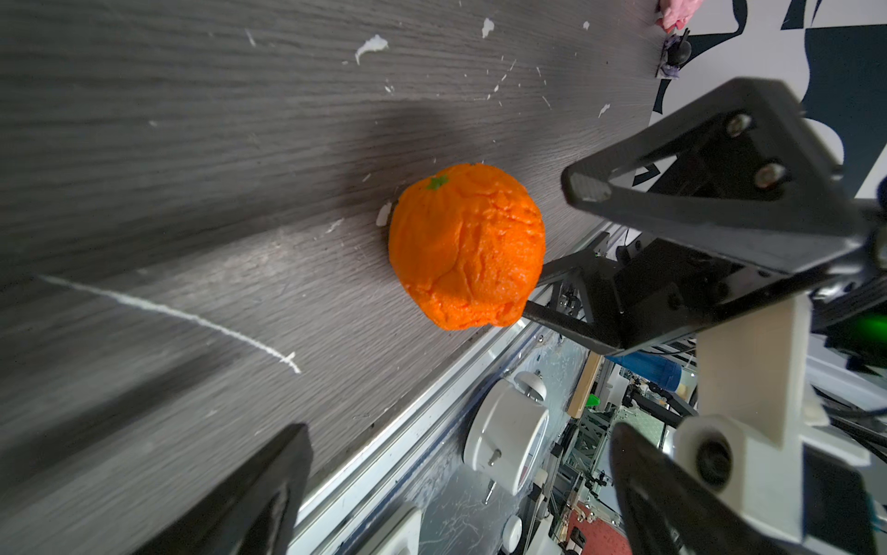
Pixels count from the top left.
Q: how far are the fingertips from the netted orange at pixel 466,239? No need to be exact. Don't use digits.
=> six centimetres
